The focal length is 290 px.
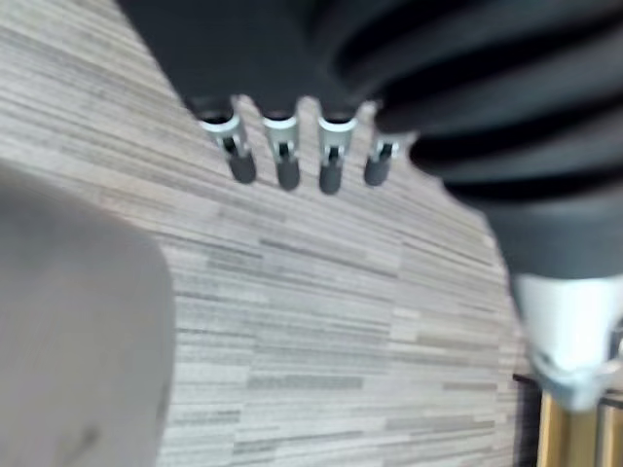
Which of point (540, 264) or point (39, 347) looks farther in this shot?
point (540, 264)

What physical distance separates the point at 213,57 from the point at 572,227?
0.13 meters

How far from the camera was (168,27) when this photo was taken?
71 mm

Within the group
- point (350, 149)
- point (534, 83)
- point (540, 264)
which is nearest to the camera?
point (534, 83)

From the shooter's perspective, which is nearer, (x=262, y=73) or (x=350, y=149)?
(x=262, y=73)

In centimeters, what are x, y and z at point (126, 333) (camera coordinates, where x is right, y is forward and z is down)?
(-8.6, 13.1, 4.0)

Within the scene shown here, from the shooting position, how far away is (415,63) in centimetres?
6.9

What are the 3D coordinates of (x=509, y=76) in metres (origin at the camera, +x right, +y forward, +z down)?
(0.044, 0.067, -0.038)

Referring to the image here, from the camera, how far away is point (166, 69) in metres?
0.09

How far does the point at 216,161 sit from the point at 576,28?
527 mm

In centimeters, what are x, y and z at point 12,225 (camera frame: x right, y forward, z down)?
(-10.8, 10.2, -0.6)

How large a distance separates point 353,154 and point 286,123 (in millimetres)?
580

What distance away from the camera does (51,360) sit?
0.323 ft

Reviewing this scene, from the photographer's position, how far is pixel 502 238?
0.13 metres

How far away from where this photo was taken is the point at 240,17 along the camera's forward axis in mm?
71

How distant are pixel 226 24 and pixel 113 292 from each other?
119 millimetres

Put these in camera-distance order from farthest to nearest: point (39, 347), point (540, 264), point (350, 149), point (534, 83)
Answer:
point (350, 149), point (540, 264), point (39, 347), point (534, 83)

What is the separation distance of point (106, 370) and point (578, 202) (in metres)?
0.18

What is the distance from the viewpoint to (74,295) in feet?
0.37

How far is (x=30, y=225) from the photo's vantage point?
0.358 ft

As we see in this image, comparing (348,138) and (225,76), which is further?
(348,138)

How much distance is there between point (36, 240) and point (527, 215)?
0.585ft

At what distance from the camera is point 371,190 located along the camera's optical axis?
70.8 cm
